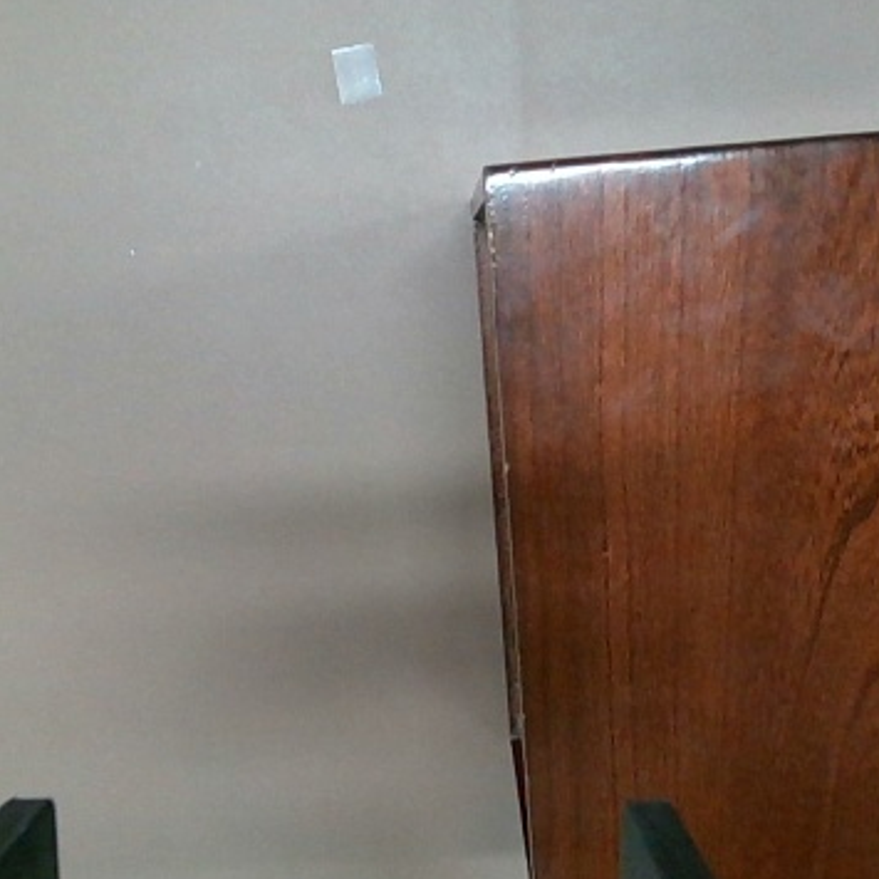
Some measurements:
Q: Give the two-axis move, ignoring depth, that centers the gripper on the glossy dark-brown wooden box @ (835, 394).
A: right 6.8 inches / up 2.7 inches
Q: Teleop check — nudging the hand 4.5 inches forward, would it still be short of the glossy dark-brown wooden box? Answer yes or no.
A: yes
